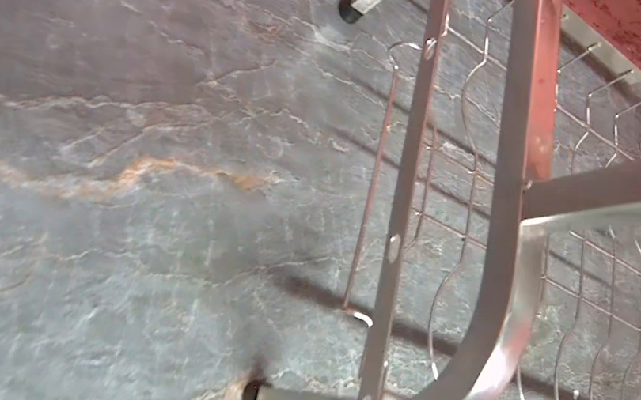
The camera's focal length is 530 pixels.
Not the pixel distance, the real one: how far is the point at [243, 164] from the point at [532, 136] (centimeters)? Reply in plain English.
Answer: The 3D distance between the point at [243, 164] and the point at [532, 136] comes to 15.6 centimetres.
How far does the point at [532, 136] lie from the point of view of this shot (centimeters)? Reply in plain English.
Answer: The camera sees the point at [532, 136] at a depth of 17.7 centimetres.
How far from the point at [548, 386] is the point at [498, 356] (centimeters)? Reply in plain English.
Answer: The direct distance between the point at [498, 356] and the point at [548, 386] works out to 27.8 centimetres.
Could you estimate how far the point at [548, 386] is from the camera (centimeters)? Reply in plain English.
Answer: Measured from the camera, the point at [548, 386] is 40.0 centimetres away.
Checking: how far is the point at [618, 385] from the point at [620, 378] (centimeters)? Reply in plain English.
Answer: The point at [618, 385] and the point at [620, 378] are 0.6 centimetres apart.
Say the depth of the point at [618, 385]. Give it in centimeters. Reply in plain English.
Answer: From the lens, the point at [618, 385] is about 44.7 centimetres away.
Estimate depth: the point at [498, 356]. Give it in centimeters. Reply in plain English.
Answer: The distance from the camera to the point at [498, 356] comes out to 15.8 centimetres.
